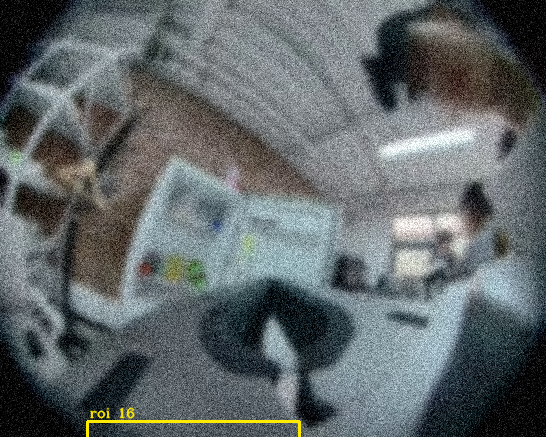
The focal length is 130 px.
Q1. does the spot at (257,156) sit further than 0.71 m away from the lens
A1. Yes.

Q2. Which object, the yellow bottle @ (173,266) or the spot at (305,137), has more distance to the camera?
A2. The spot at (305,137).

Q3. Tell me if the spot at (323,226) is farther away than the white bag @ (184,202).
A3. No.

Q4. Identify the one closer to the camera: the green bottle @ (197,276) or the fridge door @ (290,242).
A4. The fridge door.

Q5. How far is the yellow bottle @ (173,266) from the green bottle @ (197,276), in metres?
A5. About 0.164 m.

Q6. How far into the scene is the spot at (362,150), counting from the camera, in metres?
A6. About 1.765 m.

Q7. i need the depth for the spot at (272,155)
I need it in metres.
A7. About 1.809 m.

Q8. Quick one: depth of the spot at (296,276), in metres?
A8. About 0.529 m.

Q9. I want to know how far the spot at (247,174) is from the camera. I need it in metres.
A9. About 1.537 m.

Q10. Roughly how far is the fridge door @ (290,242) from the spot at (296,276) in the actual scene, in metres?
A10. About 0.151 m.

